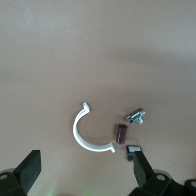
1. Distance between the white clip at (80, 140) and the metal bolt at (137, 117) please
Use a full sentence.
The metal bolt at (137, 117) lies at a distance from the white clip at (80, 140) of about 201 mm.
2. Need depth of the metal bolt at (137, 117) from the camera. Use a full sentence.
From the viewpoint of this photo, the metal bolt at (137, 117) is 495 mm away.
3. From this vantage point, how far off is the spot at (177, 105)? Use a full sentence.
The camera depth at the spot at (177, 105) is 499 mm.
4. Are the camera and the white clip at (80, 140) more than 750 mm apart?
nope
5. Depth reading at the spot at (57, 166)? Use a full sentence.
The camera depth at the spot at (57, 166) is 586 mm.
6. Along the viewing direction, how far away is the spot at (119, 38)? Use a full sentence.
In camera coordinates, the spot at (119, 38) has a depth of 429 mm.
7. What's the distance to the spot at (17, 85) from the camera position? Use a full sentence.
The spot at (17, 85) is at a depth of 475 mm.
8. What is the distance between the camera and the spot at (83, 117)? Use a full sentence.
The spot at (83, 117) has a depth from the camera of 515 mm.
